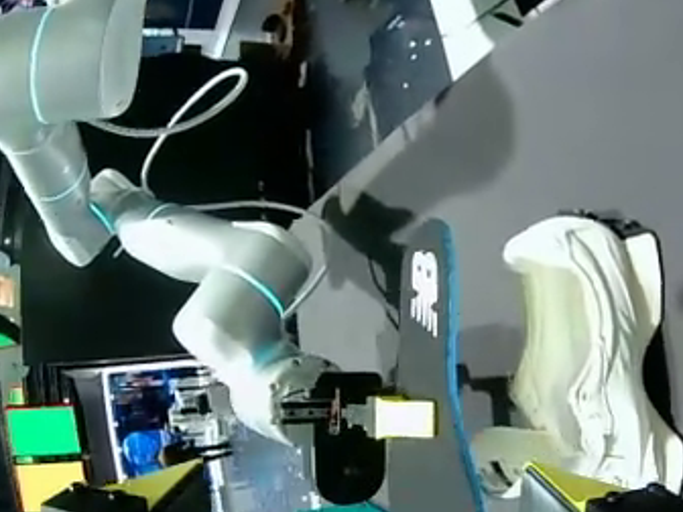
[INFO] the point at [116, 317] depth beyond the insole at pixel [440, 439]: 1.8 meters
